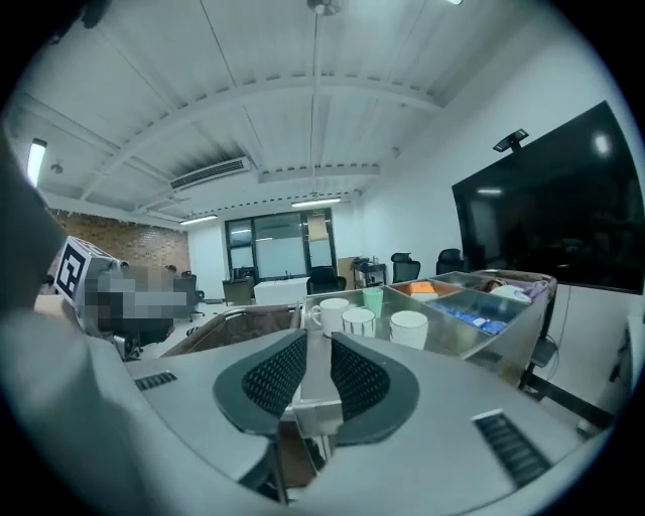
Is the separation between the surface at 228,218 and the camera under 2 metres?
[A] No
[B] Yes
[A] No
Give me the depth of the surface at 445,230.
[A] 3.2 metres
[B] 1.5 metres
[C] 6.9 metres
[B] 1.5 metres
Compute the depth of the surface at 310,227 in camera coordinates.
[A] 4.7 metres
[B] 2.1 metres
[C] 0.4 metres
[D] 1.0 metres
[A] 4.7 metres
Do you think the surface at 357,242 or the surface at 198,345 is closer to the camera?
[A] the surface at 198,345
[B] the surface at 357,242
[A] the surface at 198,345
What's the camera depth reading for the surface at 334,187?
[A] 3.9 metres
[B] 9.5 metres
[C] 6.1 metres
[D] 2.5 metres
[A] 3.9 metres
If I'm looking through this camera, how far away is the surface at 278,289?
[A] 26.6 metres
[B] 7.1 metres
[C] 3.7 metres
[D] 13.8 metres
[C] 3.7 metres
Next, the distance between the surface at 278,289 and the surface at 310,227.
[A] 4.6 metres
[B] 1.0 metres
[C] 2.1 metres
[C] 2.1 metres
